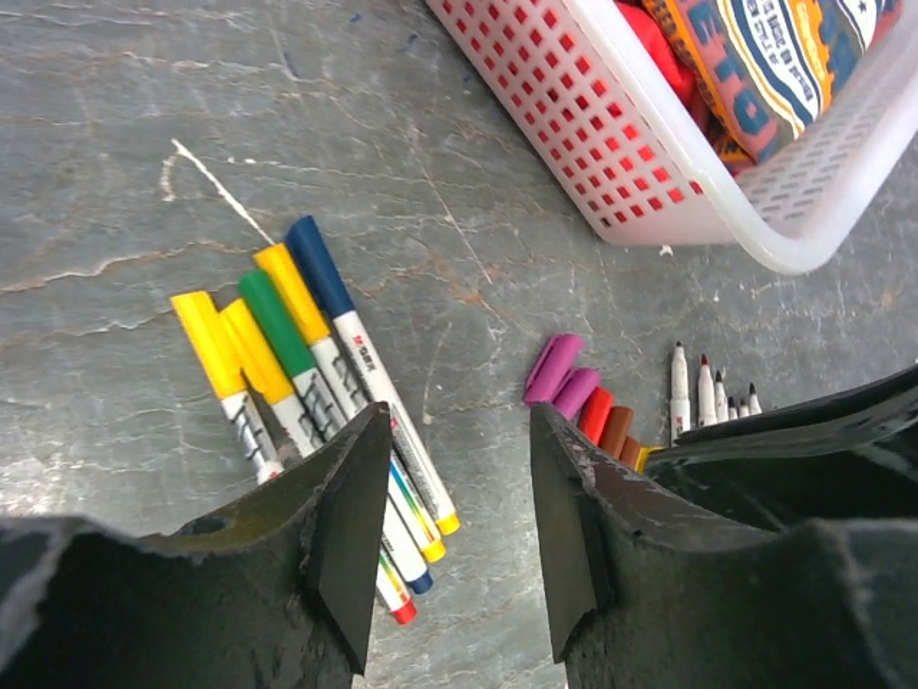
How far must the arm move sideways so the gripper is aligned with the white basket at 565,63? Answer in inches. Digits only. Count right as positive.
1.6
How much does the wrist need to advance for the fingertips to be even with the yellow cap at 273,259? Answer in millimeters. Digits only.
81
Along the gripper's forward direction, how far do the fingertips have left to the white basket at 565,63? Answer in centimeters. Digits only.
14.3
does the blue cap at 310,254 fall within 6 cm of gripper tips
nope
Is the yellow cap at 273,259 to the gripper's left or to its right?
left
